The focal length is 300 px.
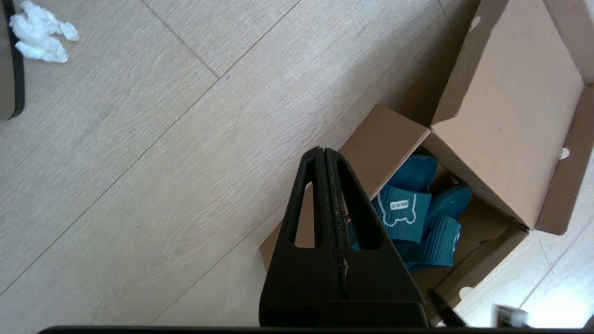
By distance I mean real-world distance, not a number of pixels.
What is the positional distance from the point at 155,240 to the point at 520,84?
1.909ft

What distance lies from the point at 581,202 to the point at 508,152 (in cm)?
48.5

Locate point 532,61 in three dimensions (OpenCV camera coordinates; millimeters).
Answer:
(344, -158, 437)

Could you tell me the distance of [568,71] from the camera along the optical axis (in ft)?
1.62

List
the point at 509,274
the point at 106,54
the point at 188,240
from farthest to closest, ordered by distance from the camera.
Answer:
the point at 509,274, the point at 188,240, the point at 106,54

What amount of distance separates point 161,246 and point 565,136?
70.2 centimetres

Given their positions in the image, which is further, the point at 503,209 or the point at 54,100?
the point at 503,209

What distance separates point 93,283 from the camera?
0.45 meters

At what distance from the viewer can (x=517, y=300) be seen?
0.84m

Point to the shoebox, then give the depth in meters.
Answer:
(511,115), 0.429 meters

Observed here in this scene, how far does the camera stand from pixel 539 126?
1.559 ft

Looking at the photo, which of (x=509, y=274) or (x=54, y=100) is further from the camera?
(x=509, y=274)

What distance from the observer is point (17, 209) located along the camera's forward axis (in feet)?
1.23

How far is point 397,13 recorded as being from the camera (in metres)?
0.41

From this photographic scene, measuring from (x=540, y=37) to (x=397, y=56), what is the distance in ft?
0.70

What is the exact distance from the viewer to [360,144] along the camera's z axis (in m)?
0.44

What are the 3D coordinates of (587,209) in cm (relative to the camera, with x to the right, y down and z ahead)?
(72.9, 10.1, 74.9)

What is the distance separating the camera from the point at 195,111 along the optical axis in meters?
0.39
